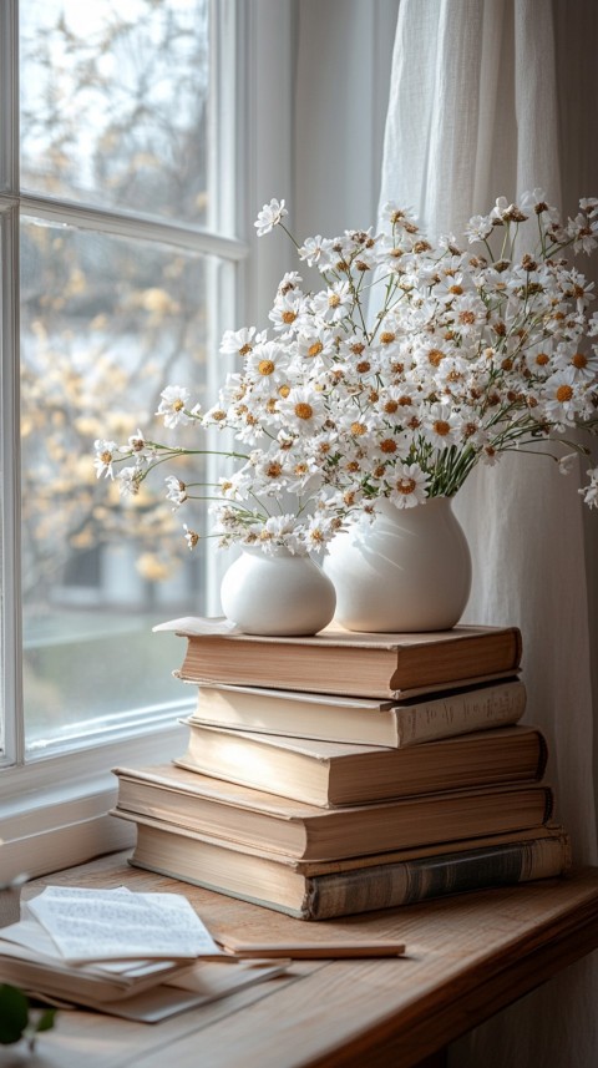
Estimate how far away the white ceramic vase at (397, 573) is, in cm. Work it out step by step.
Opposite edges: (323, 565), (471, 565)
Actual span ≈ 15.4 cm
Span in the image = 471 − 323 = 148 px
Focal length ≈ 1170 px
Distance from the camera = focal length × actual span ÷ span in the image = 1170 × 15.4 ÷ 148 = 121.7 cm
